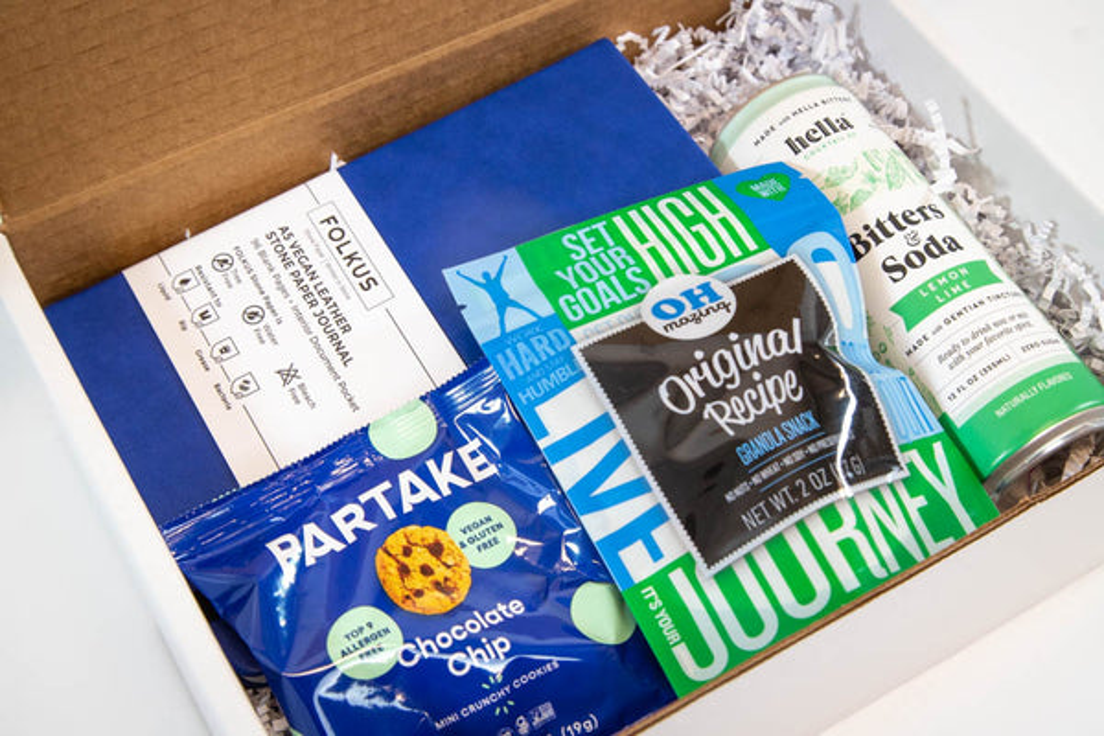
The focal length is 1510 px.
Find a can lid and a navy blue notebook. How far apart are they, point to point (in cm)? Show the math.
Can lid: pixel (760, 109), depth ≈ 53.6 cm
Navy blue notebook: pixel (427, 234), depth ≈ 53.5 cm
Offset across the image ≈ 12.6 cm
Depth offset = 53.6 - 53.5 = 0.1 cm
Total distance = √(offset across the image² + depth offset²) = √(12.6² + 0.1²) = 12.6 cm
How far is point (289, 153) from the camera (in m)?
0.552
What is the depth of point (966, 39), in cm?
55.9
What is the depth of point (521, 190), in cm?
54.5
